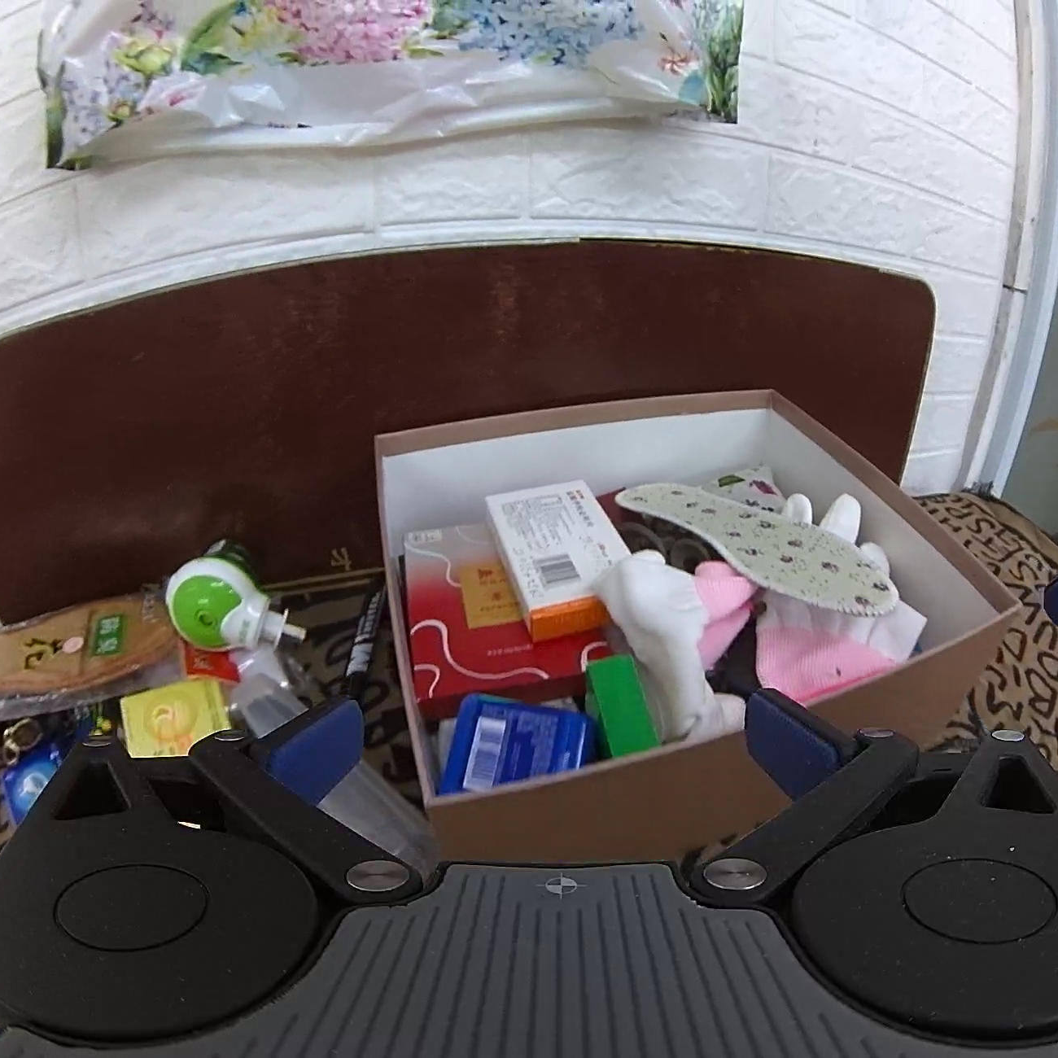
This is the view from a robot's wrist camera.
Operator: Find the true width of the white medicine box seen at column 555, row 545. Roughly is fine.
Robot: about 7 centimeters
Operator: What's nearer the camera in this picture, the floral plastic bag or the dark brown board?
Robot: the floral plastic bag
Operator: How far is the packaged insole seen at column 50, row 651 to the brown cardboard box seen at column 694, row 798? Roughly is fine.
Robot: about 40 centimeters
Operator: please estimate depth for the black marker
Roughly is fine.
Robot: about 38 centimeters
Operator: Checking: how far is the yellow box seen at column 174, row 717 from the dark brown board seen at column 410, row 366? Roughly is fine.
Robot: about 26 centimeters
Operator: The packaged insole seen at column 50, row 651 or the brown cardboard box seen at column 694, row 798, which one's closer?
Robot: the brown cardboard box
